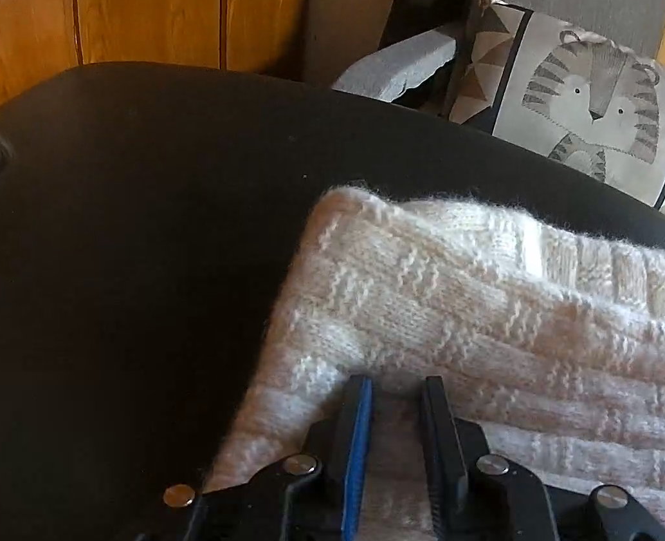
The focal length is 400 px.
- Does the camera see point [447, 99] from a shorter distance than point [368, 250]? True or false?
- False.
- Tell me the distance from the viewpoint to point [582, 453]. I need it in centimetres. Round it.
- Roughly 10 centimetres.
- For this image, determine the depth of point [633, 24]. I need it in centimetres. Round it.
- Roughly 47 centimetres.
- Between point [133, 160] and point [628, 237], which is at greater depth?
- Point [133, 160].
